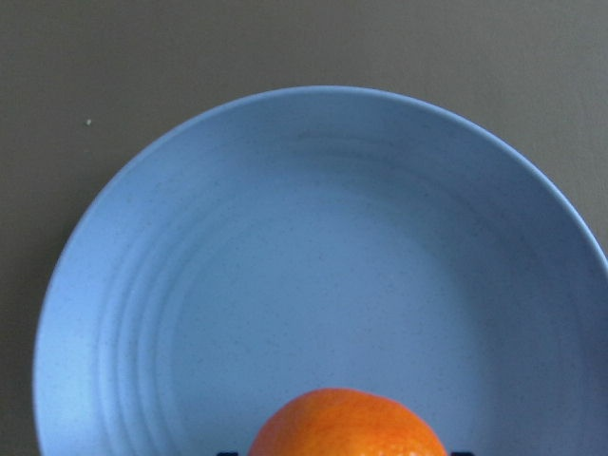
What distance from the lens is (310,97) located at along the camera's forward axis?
170 millimetres

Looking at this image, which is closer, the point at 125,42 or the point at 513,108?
the point at 513,108

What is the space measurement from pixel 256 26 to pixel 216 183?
0.258ft

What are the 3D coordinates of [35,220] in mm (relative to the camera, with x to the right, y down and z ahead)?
(-132, -3, 214)

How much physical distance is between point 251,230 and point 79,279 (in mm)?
73

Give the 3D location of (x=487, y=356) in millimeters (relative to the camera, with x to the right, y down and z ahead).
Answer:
(77, 55, 186)

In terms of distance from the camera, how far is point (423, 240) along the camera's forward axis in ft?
0.63

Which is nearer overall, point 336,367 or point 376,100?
point 376,100

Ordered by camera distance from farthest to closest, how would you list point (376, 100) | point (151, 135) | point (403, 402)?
point (151, 135), point (403, 402), point (376, 100)

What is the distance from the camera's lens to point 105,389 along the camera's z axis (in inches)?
7.35

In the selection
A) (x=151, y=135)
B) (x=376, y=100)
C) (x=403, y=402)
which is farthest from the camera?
(x=151, y=135)

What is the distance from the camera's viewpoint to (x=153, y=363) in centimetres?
19.5

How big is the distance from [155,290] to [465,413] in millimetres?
145

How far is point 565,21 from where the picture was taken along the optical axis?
192 mm

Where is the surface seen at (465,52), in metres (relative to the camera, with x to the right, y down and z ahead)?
(0.071, -0.077, 0.196)

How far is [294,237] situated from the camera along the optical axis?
0.646ft

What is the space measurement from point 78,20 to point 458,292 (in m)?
0.22

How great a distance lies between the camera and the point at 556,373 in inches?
6.95

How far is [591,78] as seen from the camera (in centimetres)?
18.9

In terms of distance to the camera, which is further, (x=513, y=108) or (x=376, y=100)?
(x=513, y=108)

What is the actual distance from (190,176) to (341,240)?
0.07 m

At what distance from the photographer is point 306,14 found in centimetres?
20.4

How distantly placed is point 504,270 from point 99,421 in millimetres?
181
